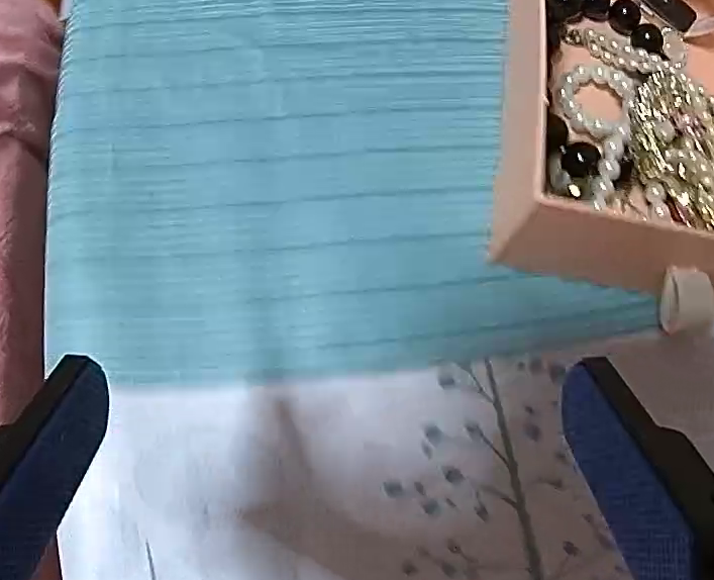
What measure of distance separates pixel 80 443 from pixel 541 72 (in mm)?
160

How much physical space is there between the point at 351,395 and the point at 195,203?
0.268 feet

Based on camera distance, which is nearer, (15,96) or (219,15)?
(219,15)

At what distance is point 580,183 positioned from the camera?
0.677 ft

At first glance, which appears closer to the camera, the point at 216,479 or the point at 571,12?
the point at 216,479

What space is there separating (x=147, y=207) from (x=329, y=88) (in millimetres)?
80

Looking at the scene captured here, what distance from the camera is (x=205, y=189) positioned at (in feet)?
0.67

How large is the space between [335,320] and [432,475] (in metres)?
0.06

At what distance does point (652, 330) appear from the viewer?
0.673 feet

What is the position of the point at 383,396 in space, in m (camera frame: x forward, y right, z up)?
(0.190, 0.008, -0.033)

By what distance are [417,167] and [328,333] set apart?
2.66 inches

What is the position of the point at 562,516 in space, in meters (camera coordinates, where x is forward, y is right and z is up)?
(0.183, 0.065, -0.074)

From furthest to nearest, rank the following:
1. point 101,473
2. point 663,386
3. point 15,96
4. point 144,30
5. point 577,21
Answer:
point 15,96, point 577,21, point 144,30, point 663,386, point 101,473

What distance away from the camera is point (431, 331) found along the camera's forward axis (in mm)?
197

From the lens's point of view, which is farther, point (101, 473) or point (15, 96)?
point (15, 96)

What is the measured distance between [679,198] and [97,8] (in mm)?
243

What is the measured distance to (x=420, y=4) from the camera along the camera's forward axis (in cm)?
23.9

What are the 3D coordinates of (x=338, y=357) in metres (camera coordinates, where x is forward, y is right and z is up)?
(0.192, -0.006, -0.021)

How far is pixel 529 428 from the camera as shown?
7.52 inches

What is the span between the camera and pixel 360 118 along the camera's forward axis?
21.9 centimetres

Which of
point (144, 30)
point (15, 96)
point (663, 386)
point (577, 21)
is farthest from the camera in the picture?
point (15, 96)

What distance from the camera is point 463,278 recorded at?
0.669 ft

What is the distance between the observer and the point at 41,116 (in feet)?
1.37
